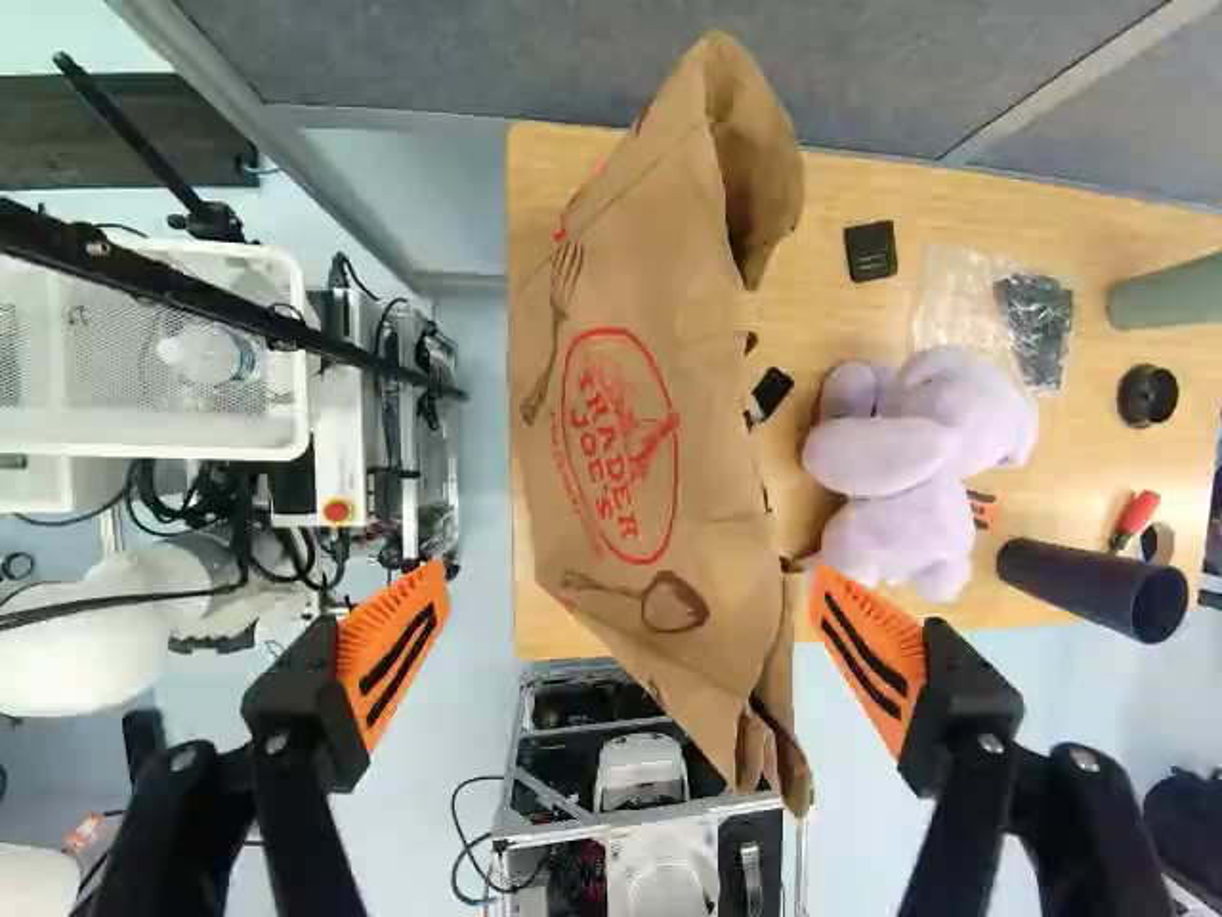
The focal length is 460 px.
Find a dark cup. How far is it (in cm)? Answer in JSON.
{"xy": [1131, 597], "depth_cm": 47.5}
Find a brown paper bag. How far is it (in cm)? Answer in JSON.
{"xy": [652, 533], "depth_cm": 33.6}
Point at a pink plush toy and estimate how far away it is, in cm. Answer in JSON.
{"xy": [898, 440], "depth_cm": 43.0}
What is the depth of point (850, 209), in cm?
55.0
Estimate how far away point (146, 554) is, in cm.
52.2
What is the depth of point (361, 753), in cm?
12.2
